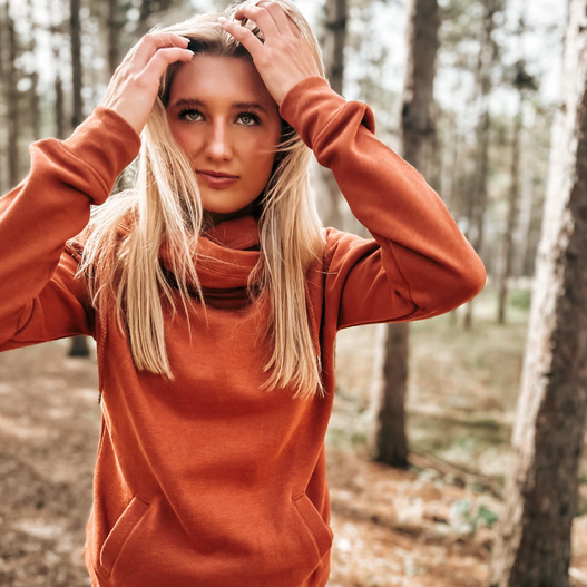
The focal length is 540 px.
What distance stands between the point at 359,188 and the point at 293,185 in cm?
32

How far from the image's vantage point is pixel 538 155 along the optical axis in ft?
105

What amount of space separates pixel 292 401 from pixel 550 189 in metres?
2.81

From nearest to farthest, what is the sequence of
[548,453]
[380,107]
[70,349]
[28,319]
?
[28,319]
[548,453]
[70,349]
[380,107]

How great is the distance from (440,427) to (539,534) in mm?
4418

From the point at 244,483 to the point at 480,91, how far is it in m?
16.1

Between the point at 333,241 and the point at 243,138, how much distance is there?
0.45 metres

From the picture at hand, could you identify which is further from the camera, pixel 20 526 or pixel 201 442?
pixel 20 526

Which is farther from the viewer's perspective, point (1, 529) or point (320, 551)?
point (1, 529)

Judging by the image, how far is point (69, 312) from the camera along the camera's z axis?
1.61m

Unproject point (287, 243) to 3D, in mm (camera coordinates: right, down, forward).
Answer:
(-18, -159, 1717)

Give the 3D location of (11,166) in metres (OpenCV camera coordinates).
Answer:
(-7.40, -3.34, 14.16)

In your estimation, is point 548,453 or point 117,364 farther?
point 548,453

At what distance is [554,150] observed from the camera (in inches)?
143

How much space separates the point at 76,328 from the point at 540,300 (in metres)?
3.08

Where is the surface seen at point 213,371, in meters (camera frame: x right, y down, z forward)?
(-0.23, 0.22, 1.55)

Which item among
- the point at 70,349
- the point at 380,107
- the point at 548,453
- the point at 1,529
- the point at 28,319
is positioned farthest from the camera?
the point at 380,107

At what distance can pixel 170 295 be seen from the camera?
5.36 ft

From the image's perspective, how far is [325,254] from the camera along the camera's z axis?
1.79 meters

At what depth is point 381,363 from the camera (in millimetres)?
6329

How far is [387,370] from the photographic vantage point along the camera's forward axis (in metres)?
6.30

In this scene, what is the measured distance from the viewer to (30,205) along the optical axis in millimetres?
1338

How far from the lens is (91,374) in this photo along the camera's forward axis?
9718mm
